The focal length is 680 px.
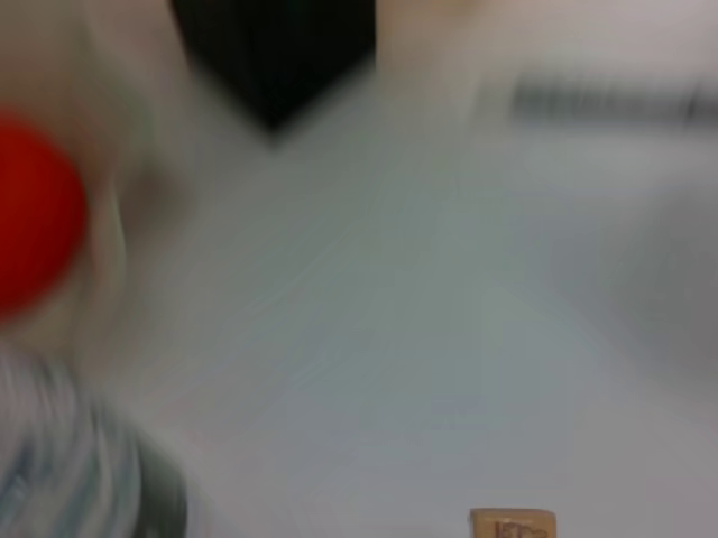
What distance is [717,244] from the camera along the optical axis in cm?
34.4

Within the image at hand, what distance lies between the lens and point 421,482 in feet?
0.949

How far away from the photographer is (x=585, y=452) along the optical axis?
0.956 feet

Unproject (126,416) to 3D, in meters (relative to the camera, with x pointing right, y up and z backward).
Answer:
(-0.101, -0.065, -0.308)

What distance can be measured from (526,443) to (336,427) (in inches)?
3.25

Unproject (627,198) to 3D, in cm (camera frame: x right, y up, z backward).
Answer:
(14.3, 3.8, -35.8)

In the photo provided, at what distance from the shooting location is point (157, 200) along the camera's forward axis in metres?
0.369

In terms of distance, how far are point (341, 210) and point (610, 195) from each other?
14.1 centimetres

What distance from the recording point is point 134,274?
34.7 cm

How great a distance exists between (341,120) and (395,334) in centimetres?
13.8

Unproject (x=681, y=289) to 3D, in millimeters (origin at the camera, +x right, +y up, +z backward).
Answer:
(159, -9, -333)

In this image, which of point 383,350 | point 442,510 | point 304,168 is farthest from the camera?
point 304,168

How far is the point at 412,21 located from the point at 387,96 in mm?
64

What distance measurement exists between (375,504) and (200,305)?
128 millimetres

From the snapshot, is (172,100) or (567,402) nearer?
(567,402)

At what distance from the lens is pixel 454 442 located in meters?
0.297

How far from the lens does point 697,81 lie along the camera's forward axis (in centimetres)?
39.6

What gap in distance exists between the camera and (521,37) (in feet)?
1.373

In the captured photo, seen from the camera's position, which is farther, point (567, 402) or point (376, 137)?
point (376, 137)

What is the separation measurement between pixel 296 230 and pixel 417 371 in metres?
0.099

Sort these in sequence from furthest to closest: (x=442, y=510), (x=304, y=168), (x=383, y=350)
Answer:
(x=304, y=168) > (x=383, y=350) > (x=442, y=510)

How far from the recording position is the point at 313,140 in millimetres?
386

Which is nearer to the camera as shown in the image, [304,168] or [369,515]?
[369,515]
